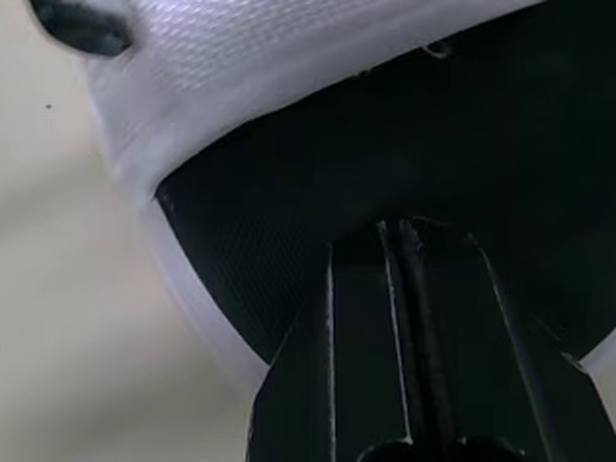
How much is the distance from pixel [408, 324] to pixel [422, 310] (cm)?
About 0.2 cm
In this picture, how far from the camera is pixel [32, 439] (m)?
About 0.105 m
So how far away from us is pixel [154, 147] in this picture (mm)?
About 95 mm
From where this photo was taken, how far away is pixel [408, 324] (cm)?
About 7.2 cm
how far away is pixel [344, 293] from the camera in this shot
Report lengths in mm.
About 78 mm
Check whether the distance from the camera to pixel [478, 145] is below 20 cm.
Yes
